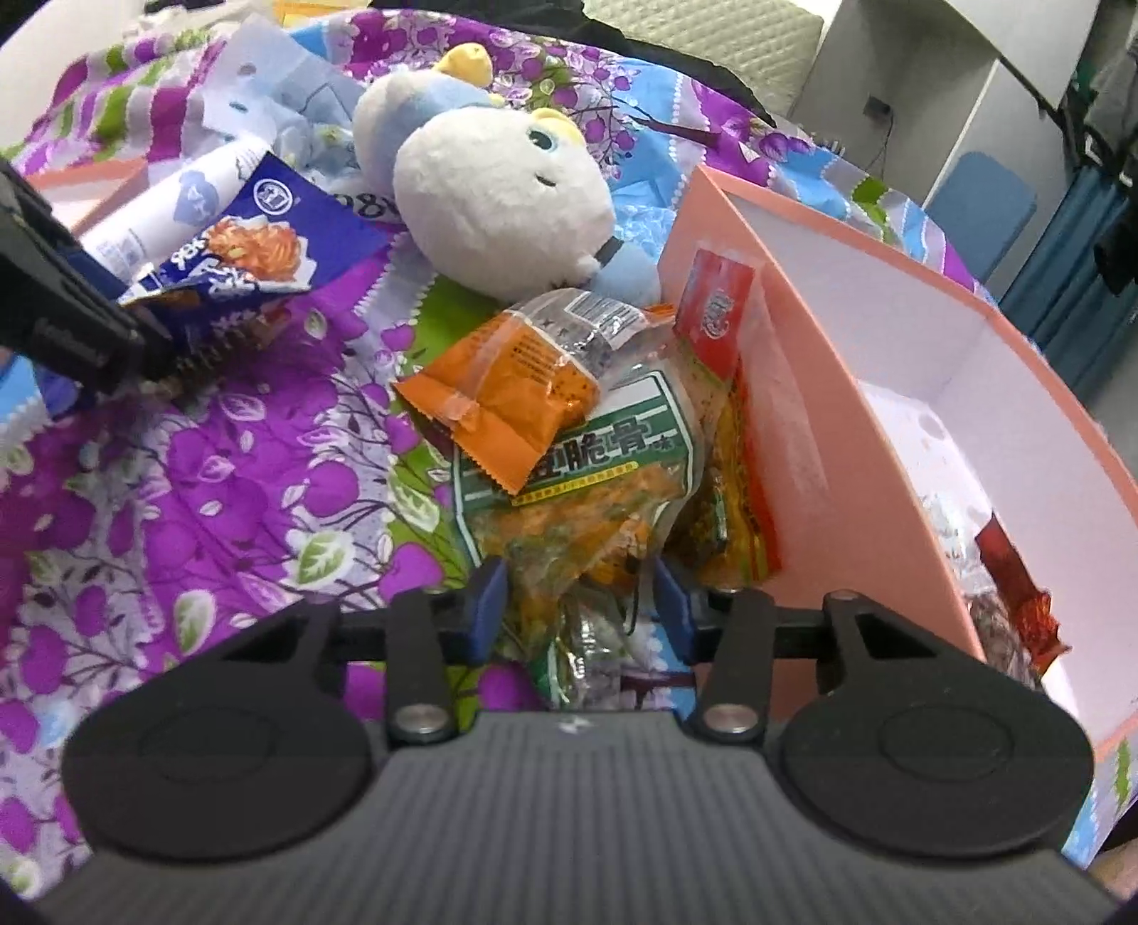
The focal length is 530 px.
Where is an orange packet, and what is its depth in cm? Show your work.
Position in the image: (527, 373)
Edges: (454, 441), (588, 292)
Size in pixels = √((588 - 454)² + (441 - 292)²) = 200 px
Actual size ≈ 8.8 cm
Distance from the camera = focal length × actual size / size in pixels = 530 × 8.8 / 200 = 23.3 cm
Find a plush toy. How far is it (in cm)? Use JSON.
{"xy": [503, 197], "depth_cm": 23.7}
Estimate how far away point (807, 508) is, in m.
0.137
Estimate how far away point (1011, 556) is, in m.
0.214
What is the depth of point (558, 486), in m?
0.197
